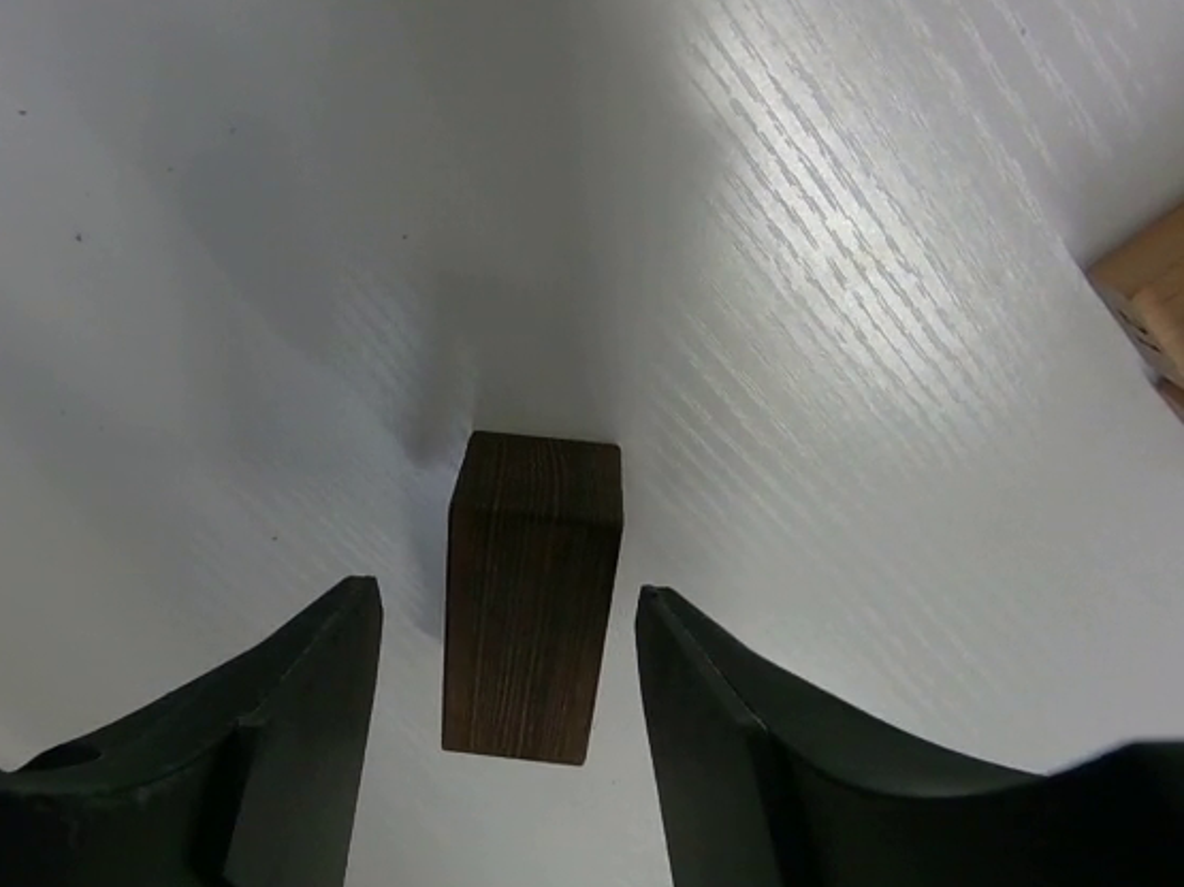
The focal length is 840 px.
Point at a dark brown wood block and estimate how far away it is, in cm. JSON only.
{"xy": [534, 595], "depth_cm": 14.4}
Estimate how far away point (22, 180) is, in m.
0.147
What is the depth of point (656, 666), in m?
0.123
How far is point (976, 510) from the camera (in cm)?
16.4
